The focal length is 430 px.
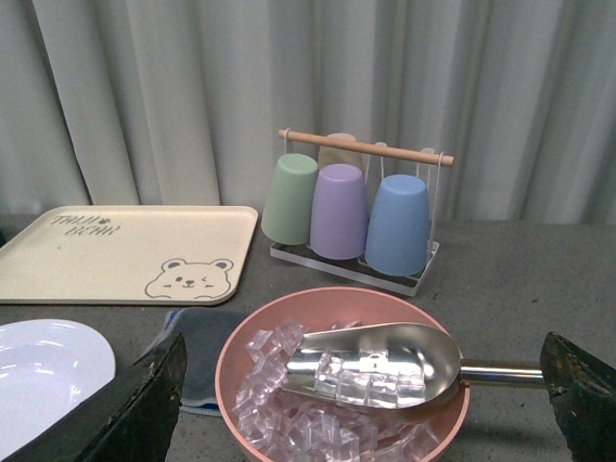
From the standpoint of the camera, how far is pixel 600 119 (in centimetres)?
67.2

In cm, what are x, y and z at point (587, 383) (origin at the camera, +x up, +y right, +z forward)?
(-3.0, 5.4, 8.1)

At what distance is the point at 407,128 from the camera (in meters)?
0.719

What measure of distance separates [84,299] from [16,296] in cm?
10.0

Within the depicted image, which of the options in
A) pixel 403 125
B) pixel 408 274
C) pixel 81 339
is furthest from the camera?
pixel 403 125

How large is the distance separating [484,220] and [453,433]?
54.5cm

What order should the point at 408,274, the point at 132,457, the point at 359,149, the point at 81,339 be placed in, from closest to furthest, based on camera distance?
the point at 132,457 < the point at 81,339 < the point at 408,274 < the point at 359,149

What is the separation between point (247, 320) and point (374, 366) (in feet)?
0.390

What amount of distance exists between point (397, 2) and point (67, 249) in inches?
24.56

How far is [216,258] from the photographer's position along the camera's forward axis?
65.3 cm

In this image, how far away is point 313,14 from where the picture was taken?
636 mm

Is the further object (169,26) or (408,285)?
(169,26)

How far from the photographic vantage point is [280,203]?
0.575 meters

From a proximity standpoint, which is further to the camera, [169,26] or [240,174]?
[240,174]

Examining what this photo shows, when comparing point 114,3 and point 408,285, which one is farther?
point 114,3

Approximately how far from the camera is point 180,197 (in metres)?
0.780

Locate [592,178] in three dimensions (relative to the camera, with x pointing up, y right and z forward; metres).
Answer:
(0.090, 0.486, 0.722)

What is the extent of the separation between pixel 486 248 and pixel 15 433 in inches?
25.21

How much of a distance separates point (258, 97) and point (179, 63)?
12.5 cm

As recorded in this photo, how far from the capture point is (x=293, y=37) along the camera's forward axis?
63.5 cm

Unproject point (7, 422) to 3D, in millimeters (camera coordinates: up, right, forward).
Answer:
(-184, -288, 412)

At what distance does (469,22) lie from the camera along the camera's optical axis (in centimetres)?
62.0

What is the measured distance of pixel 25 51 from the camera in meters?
0.656
